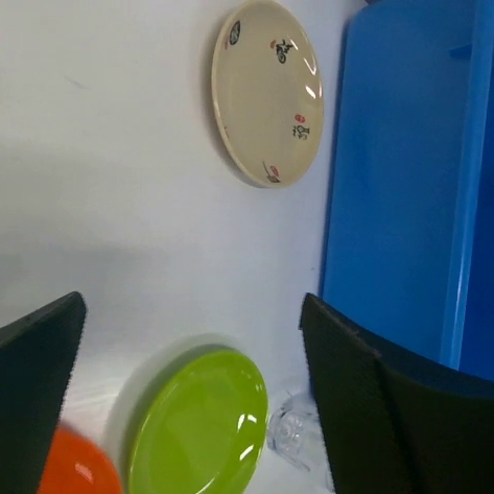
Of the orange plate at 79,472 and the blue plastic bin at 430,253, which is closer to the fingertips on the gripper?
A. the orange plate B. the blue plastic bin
A. the orange plate
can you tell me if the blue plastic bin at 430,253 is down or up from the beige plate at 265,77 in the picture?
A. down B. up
A. down
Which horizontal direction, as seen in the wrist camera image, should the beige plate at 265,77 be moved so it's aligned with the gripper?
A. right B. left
B. left
